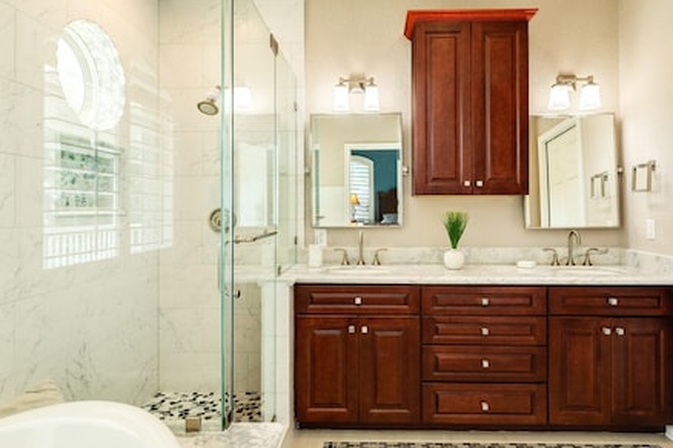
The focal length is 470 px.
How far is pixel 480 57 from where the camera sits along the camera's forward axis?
2838 mm

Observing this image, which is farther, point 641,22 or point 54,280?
point 641,22

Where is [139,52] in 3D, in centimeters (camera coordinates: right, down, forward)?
(-85, -75, 209)

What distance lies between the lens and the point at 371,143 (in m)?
3.17

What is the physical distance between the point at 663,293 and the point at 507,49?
1.67m

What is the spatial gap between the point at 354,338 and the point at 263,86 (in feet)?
4.78

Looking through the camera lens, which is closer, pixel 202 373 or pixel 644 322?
pixel 202 373

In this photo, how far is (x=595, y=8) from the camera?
3048 millimetres

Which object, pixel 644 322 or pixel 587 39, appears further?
pixel 587 39

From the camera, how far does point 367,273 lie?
283 centimetres

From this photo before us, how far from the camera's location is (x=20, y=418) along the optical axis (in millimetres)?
1436

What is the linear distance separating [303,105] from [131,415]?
2292 mm

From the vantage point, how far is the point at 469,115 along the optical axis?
9.45ft

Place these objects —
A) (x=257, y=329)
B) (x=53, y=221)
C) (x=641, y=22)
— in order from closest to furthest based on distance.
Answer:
(x=53, y=221) → (x=257, y=329) → (x=641, y=22)

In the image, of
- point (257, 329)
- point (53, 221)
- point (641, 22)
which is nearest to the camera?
point (53, 221)

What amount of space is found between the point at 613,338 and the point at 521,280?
23.5 inches

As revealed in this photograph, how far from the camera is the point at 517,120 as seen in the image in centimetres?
286

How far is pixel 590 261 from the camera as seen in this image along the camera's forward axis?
120 inches

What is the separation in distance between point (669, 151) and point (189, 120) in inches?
99.6

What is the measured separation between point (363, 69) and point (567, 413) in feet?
8.07

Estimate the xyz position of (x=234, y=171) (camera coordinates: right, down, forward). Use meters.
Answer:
(-0.41, -0.22, 1.96)

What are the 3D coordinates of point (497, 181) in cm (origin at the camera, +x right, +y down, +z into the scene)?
(101, -27, 290)

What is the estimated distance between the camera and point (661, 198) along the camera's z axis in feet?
8.52
